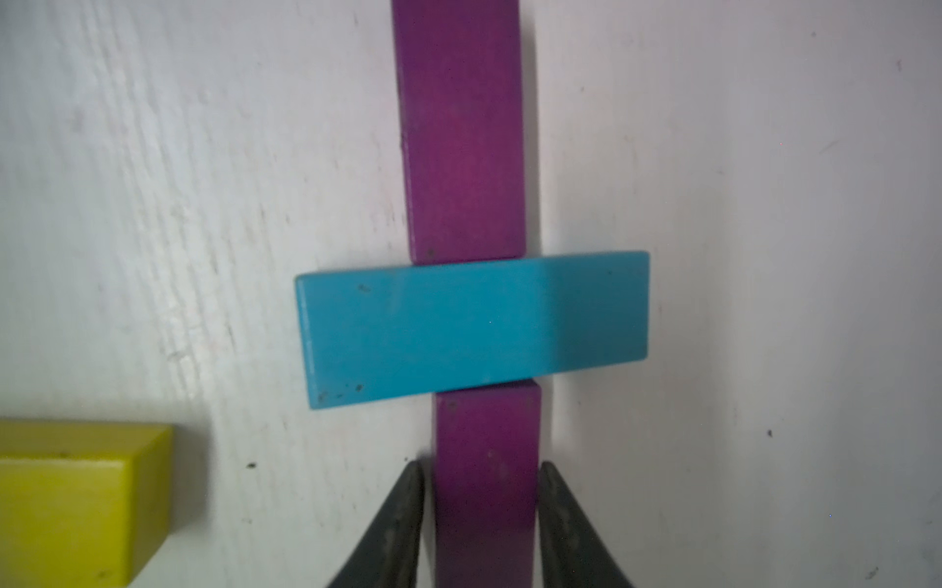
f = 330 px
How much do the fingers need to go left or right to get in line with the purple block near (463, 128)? 0.003m to the left
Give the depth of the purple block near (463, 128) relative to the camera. About 0.077m
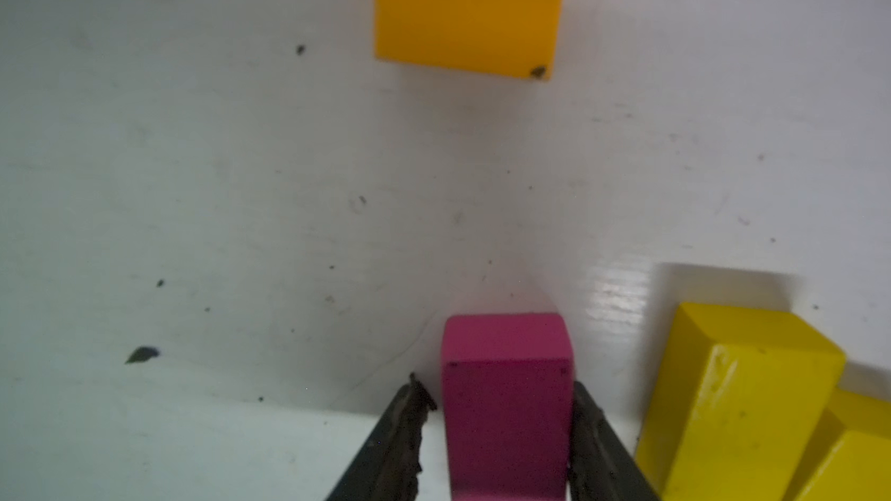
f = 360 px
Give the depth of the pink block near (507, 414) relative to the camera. About 0.078m
